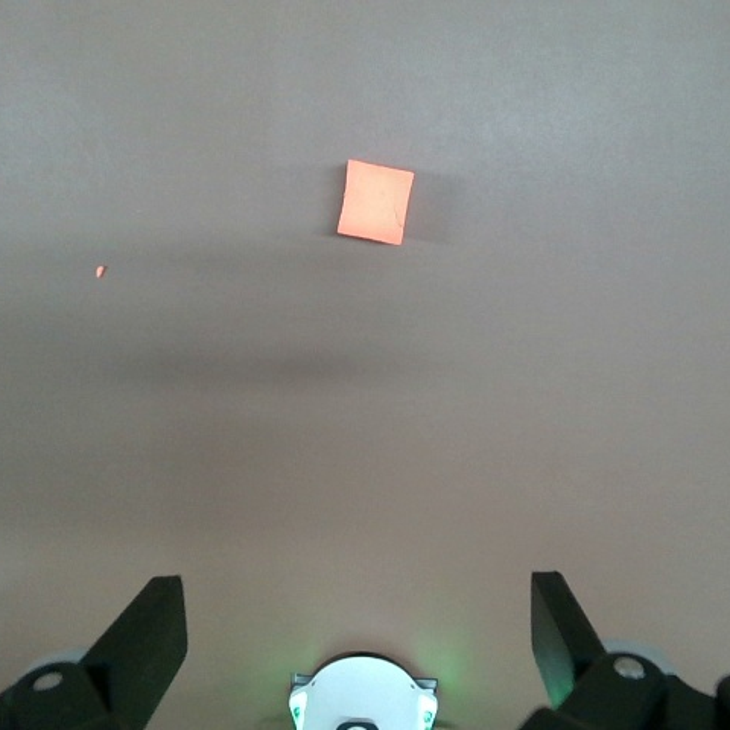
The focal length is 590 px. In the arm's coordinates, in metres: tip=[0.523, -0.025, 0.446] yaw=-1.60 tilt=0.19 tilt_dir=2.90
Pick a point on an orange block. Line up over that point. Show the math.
Orange block: pixel (379, 190)
Going straight down, the gripper lands at: (400, 291)
Offset right in the image ≈ -0.018 m
Offset up in the image ≈ 0.099 m
Image right, in the arm's axes = (cos(yaw), sin(yaw)) = (cos(-1.60), sin(-1.60)) = (-0.029, -1.000)
Image up, in the arm's axes = (-sin(yaw), cos(yaw)) = (1.000, -0.029)
Move = offset right * image right + offset up * image up = -0.018 * (-0.029, -1.000) + 0.099 * (1.000, -0.029) = (0.100, 0.015) m
Target = tip + move = (0.523, -0.025) + (0.100, 0.015) = (0.623, -0.010) m
Distance to move = sqrt(0.100^2 + 0.015^2) = 0.101 m
Already lined up (within 0.02 m)? 0.101 >= 0.02, so no
